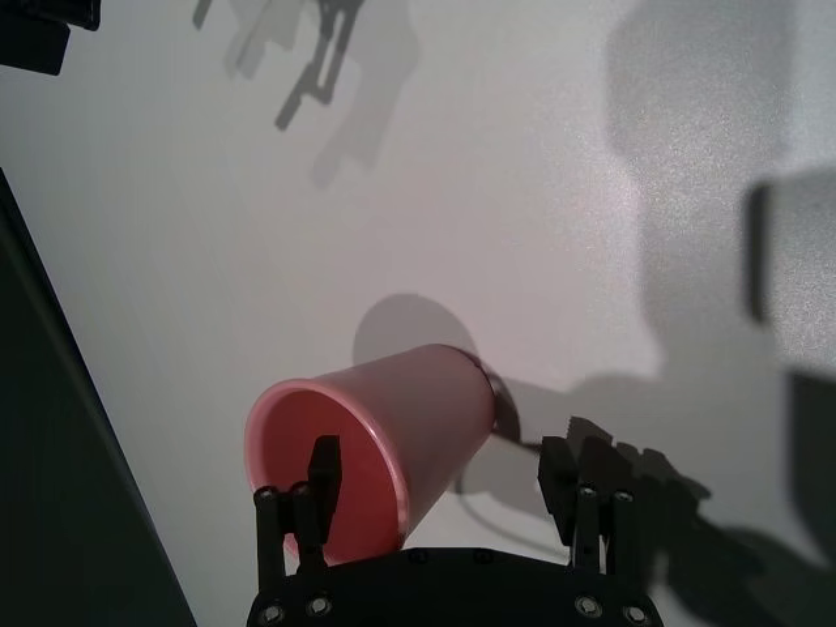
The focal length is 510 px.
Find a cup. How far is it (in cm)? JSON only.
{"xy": [418, 418], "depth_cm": 16.1}
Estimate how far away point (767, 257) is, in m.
0.156
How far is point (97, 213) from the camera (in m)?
0.360
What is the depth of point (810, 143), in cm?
14.6
